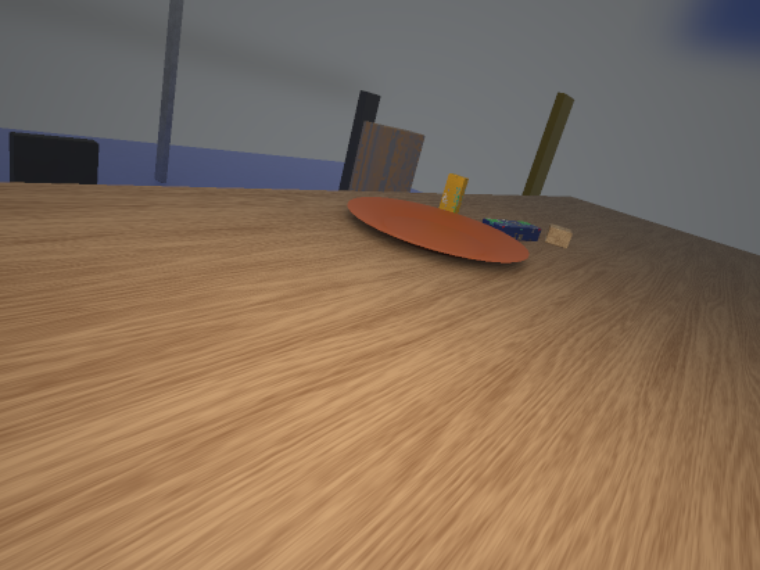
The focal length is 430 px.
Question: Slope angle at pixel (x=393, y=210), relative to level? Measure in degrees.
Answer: 15°

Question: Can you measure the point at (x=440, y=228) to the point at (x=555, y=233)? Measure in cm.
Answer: 23 cm

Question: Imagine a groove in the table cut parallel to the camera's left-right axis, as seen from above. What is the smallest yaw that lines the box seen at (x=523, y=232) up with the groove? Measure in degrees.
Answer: 34°

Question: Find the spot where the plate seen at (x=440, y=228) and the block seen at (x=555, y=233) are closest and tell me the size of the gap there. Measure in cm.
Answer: 13 cm

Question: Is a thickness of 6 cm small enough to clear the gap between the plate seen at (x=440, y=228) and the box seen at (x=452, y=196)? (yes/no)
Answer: no

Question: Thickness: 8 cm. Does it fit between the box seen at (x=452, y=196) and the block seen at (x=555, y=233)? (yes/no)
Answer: yes

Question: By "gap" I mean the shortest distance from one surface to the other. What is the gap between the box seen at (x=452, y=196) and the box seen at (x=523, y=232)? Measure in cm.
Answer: 6 cm

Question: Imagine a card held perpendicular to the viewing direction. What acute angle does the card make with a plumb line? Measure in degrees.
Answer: 22°

